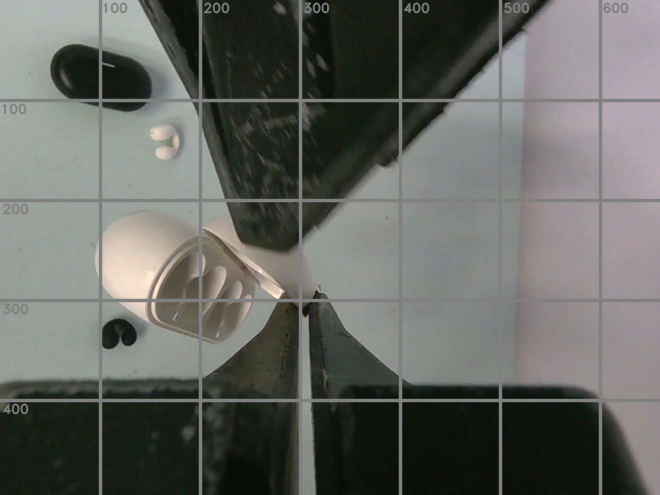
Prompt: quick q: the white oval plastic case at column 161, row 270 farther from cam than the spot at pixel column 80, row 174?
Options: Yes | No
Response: No

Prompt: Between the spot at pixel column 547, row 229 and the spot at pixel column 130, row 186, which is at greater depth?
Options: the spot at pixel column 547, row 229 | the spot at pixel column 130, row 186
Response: the spot at pixel column 547, row 229

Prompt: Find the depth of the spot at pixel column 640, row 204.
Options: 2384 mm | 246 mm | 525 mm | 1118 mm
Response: 525 mm

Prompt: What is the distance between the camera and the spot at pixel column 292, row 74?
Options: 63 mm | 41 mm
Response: 63 mm

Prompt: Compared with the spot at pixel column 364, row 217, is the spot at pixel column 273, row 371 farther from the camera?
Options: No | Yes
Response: No

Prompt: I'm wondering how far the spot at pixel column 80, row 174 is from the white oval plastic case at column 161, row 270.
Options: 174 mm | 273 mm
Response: 273 mm

